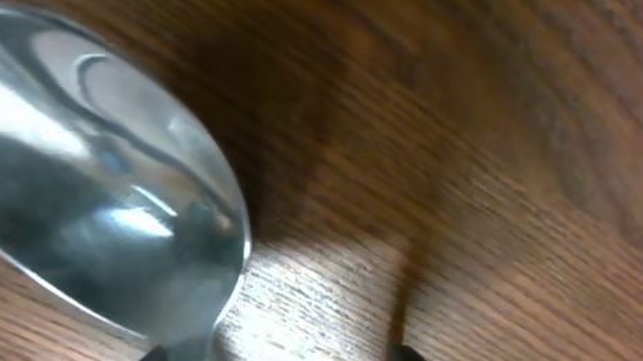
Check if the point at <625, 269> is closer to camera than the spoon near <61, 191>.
No.
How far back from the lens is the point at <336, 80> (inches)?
3.0 in.
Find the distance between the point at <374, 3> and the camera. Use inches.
2.9 in.
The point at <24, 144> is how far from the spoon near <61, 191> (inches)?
0.4 in.
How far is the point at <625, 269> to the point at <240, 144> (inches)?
3.3 in.
